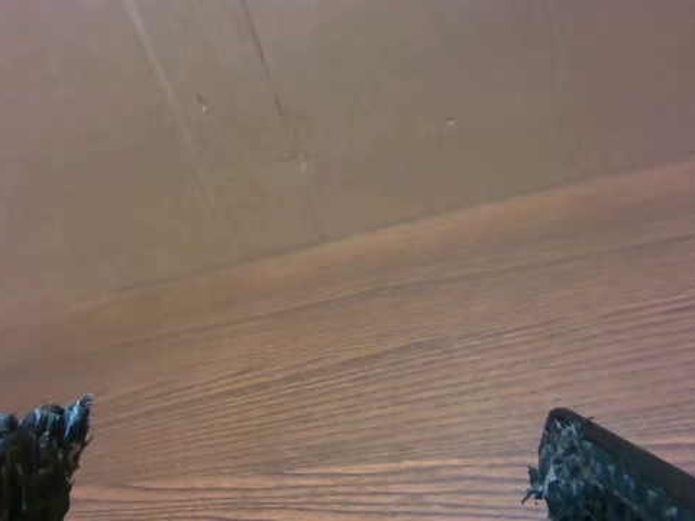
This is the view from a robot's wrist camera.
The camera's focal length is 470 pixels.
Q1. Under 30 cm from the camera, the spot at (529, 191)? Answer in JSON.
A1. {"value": false}

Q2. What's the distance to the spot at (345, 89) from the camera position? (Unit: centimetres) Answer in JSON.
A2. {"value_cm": 56.7}

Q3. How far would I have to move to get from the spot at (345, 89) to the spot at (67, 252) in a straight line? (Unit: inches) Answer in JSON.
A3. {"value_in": 20.5}

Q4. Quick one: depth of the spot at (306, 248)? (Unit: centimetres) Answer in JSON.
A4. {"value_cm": 65.7}

